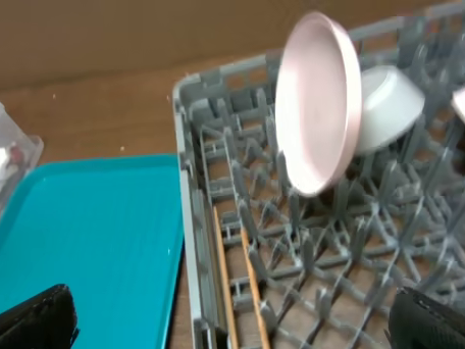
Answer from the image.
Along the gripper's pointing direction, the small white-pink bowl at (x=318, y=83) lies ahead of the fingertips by 30.7 centimeters.
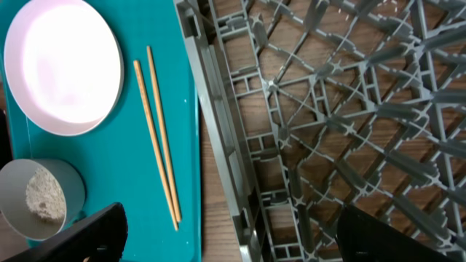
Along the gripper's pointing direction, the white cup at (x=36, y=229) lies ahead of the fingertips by 17.9 centimeters.
